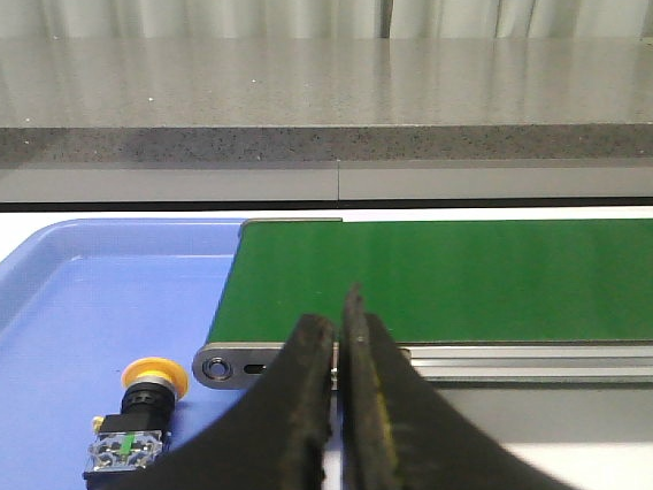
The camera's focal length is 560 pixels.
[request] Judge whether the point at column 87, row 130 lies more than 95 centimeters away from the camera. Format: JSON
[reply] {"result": false}
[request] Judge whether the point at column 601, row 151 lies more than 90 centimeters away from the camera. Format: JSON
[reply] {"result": false}
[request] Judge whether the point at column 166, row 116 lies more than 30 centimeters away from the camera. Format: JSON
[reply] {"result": true}
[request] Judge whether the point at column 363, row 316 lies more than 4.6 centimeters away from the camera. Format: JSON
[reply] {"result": true}
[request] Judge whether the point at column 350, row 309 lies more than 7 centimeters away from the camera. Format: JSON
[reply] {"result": true}
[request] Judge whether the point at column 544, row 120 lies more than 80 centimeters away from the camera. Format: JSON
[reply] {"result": false}
